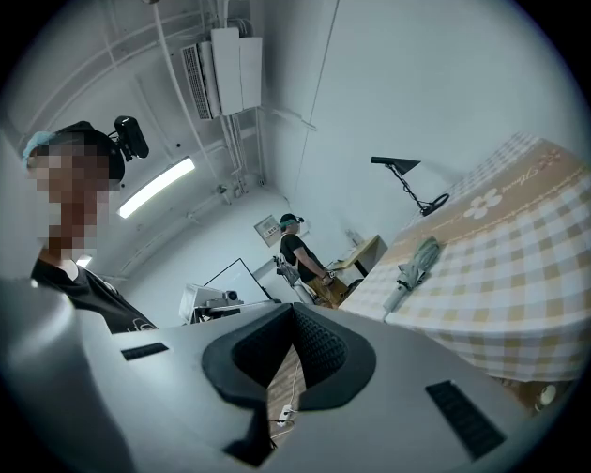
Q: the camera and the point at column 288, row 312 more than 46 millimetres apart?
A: yes
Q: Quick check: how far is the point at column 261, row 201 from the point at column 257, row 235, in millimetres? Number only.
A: 794
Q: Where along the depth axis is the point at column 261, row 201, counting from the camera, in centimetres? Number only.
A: 302.8
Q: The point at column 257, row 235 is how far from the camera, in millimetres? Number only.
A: 2775
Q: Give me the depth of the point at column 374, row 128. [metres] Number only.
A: 0.898
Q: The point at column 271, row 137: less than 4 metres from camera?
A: yes
